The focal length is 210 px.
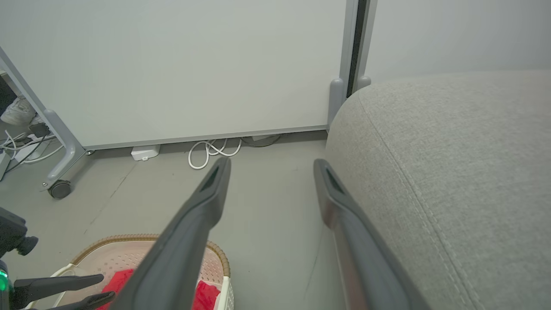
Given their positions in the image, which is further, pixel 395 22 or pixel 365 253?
pixel 395 22

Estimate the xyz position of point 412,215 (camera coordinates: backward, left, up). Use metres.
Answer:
(-0.177, -0.119, -0.053)

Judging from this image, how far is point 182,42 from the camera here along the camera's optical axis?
552 millimetres

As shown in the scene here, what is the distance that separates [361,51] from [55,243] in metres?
1.011

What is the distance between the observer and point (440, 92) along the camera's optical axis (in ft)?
0.904

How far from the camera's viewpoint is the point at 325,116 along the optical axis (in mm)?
708

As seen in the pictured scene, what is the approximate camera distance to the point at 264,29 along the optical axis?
0.536 m

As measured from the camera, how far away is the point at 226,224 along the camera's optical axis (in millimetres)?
560

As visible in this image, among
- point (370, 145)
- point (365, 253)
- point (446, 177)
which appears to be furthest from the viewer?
point (370, 145)

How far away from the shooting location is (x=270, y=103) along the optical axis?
67.1 cm

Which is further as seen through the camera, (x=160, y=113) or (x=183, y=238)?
(x=160, y=113)

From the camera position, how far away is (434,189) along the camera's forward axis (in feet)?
0.579

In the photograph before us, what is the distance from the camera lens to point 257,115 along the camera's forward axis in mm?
699

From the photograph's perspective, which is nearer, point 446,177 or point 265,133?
point 446,177

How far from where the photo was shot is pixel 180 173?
0.726 metres

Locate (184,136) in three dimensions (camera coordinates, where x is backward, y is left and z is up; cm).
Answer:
(-74.8, 31.7, 6.1)

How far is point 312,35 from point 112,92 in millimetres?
620

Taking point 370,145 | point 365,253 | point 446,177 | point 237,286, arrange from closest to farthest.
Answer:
point 365,253 < point 446,177 < point 370,145 < point 237,286

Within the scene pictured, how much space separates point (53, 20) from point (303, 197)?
0.814 meters

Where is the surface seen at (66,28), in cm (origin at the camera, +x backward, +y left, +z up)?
(-51.8, 54.3, 32.8)

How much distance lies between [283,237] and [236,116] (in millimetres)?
407

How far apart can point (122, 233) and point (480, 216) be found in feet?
2.381

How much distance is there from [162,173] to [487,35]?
106.9cm
